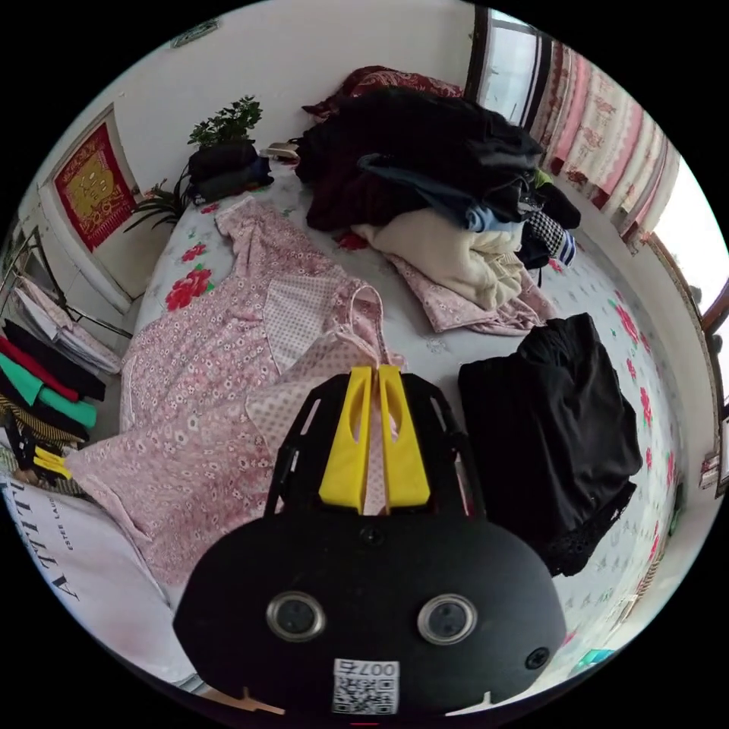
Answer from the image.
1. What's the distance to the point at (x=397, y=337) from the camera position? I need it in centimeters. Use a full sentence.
The point at (x=397, y=337) has a depth from the camera of 34.4 centimeters.
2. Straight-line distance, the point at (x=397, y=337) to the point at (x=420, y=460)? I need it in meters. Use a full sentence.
distance from the point at (x=397, y=337) to the point at (x=420, y=460) is roughly 0.292 meters
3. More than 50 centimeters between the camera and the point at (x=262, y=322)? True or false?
False
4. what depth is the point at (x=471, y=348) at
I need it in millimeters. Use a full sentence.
Seen from the camera, the point at (x=471, y=348) lies at a depth of 342 millimeters.
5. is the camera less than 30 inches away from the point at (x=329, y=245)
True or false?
True
